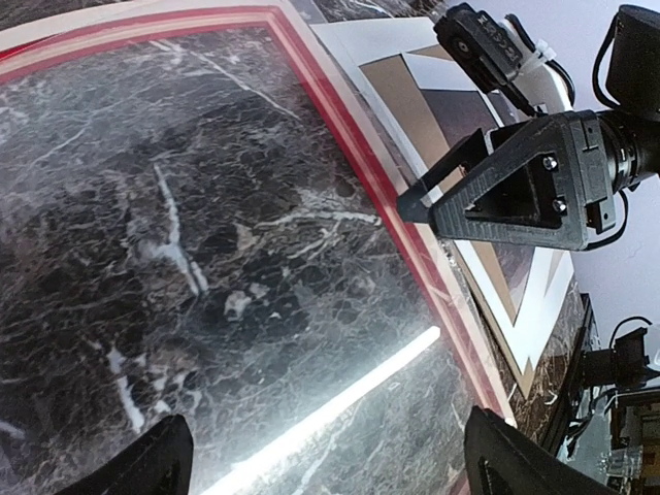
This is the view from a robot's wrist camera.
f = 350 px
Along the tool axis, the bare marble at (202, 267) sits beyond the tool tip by 8.7 centimetres.
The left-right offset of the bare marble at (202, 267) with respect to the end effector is 6.1 centimetres to the left.
